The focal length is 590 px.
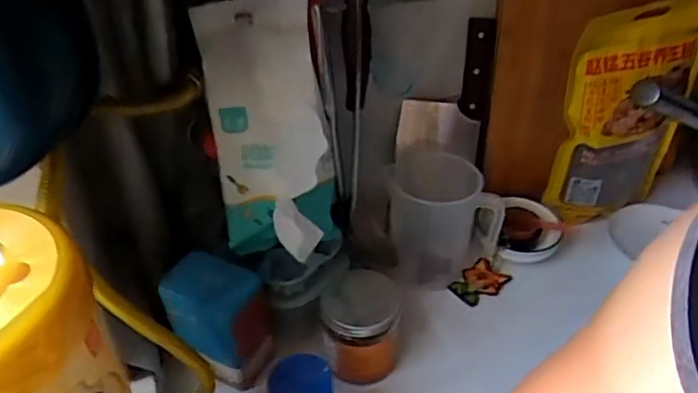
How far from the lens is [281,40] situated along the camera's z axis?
50.7 centimetres

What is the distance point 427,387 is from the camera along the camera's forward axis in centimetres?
65.5

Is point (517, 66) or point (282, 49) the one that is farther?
point (517, 66)

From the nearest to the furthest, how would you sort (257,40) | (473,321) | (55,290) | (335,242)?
(55,290) < (257,40) < (335,242) < (473,321)

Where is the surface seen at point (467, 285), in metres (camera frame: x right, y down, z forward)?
(0.149, 0.113, 0.744)

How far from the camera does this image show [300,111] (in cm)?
52.7

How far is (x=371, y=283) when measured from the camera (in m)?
0.65

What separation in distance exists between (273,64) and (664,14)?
18.65 inches

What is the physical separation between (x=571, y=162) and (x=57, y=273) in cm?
65.5

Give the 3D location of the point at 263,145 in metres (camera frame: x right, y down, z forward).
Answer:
(-0.078, -0.046, 0.532)

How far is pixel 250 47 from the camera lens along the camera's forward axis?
50.8 cm

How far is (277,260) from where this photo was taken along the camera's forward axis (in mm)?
620

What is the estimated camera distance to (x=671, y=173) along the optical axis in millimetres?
901

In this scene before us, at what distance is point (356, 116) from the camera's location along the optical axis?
587 millimetres

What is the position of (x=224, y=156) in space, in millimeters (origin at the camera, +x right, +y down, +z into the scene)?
(-113, -36, 534)

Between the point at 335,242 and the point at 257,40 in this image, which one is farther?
the point at 335,242

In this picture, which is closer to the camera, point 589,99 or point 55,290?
point 55,290

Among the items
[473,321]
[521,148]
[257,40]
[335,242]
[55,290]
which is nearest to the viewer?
[55,290]

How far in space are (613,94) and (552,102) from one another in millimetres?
89

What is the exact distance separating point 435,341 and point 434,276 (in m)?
0.09

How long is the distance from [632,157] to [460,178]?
0.756 feet

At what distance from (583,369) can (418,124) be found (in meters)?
0.50

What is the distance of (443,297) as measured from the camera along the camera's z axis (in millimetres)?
733
